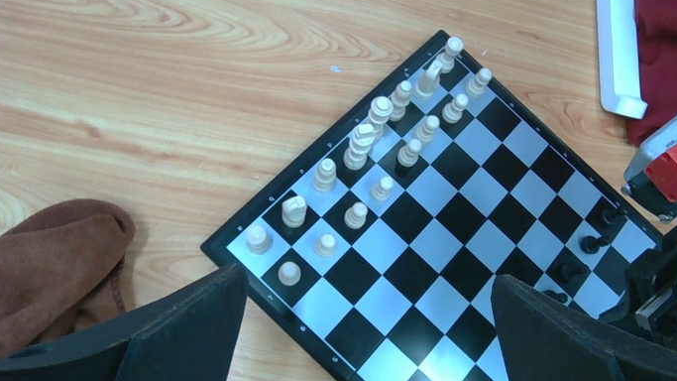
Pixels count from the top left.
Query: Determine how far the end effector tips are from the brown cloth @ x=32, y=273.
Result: 0.240 m.
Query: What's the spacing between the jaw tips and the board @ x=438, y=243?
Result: About 0.194 m.
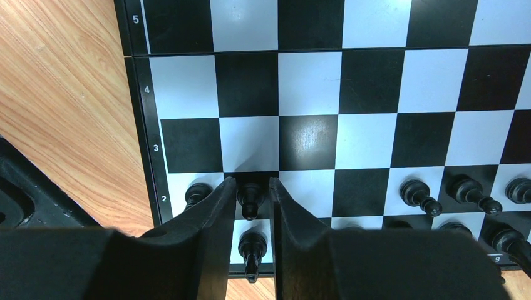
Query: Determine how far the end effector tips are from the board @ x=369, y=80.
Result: 0.082 m.
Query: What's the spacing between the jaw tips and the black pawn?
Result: About 0.010 m.
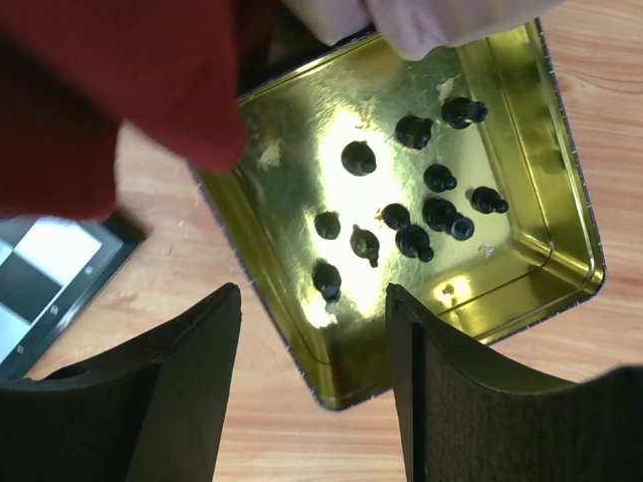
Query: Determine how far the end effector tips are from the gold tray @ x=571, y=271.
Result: 0.175 m.
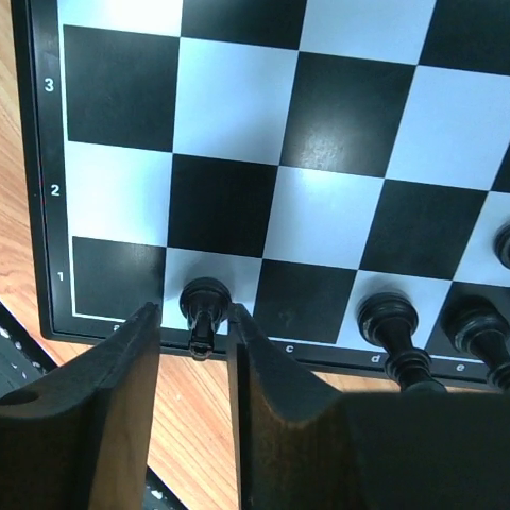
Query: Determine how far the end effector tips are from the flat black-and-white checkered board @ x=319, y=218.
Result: 0.050 m.
